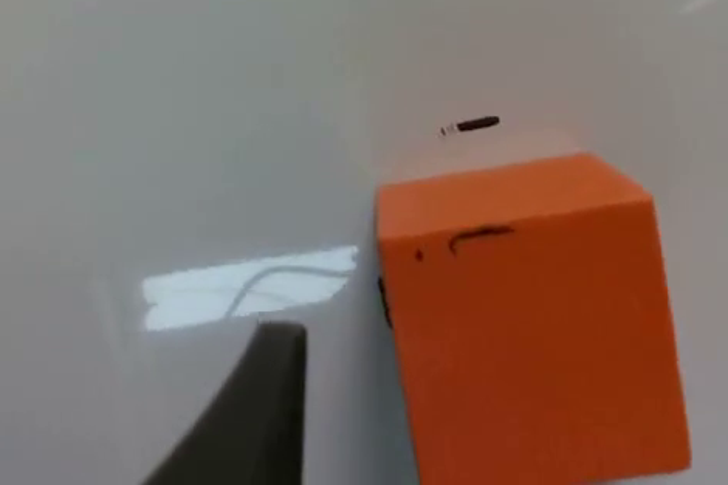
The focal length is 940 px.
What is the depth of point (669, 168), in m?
0.21
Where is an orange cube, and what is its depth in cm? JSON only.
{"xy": [525, 271], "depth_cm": 16.4}
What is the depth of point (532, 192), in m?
0.18
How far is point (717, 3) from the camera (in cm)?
20.9
